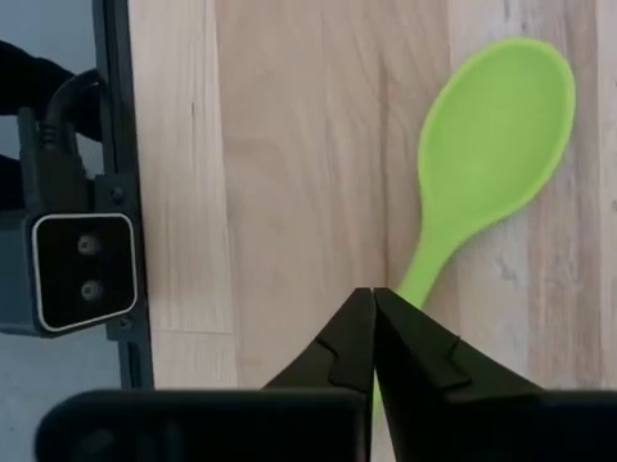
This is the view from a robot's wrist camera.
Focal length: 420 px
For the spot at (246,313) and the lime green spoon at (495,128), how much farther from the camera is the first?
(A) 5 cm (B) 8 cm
A
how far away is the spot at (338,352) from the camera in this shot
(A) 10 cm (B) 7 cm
B
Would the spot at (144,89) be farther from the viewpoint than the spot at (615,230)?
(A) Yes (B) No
A
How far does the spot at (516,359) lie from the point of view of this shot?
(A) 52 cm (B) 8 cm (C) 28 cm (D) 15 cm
D
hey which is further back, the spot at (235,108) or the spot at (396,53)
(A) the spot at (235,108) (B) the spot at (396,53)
A
